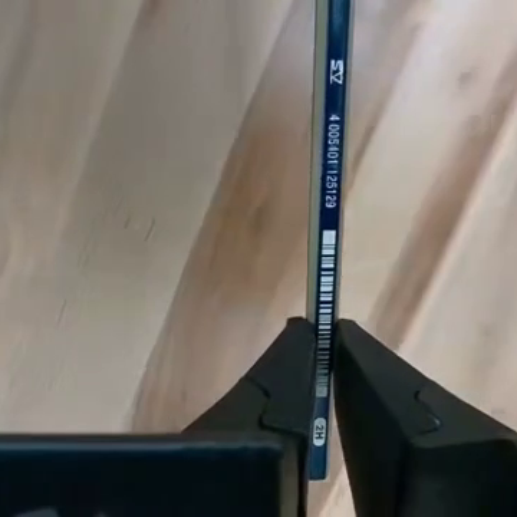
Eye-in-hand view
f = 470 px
Q1. how do i move the hand so it points straight at the dark pencil at column 328, row 173, left/right and up/down
(a) left by 0.2cm, up by 4.0cm
(b) left by 0.2cm, down by 4.0cm
A1. (a) left by 0.2cm, up by 4.0cm

Q2. What's the camera's distance to the dark pencil at column 328, row 173?
(a) 5.8cm
(b) 9.8cm
A2. (b) 9.8cm

